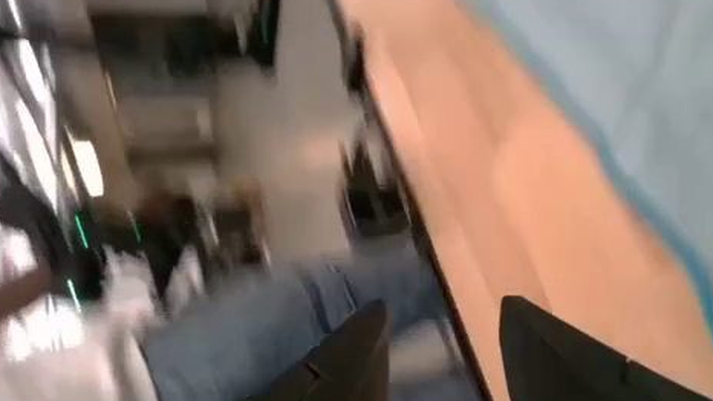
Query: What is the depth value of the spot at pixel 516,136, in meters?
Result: about 0.252 meters
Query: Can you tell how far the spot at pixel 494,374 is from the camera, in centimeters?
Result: about 29.3 centimeters
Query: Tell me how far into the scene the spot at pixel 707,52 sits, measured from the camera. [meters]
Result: about 0.154 meters
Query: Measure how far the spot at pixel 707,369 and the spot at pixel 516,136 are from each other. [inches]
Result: about 5.3 inches
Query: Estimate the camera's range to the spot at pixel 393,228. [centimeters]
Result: about 35.5 centimeters
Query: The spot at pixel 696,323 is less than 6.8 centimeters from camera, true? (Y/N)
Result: N
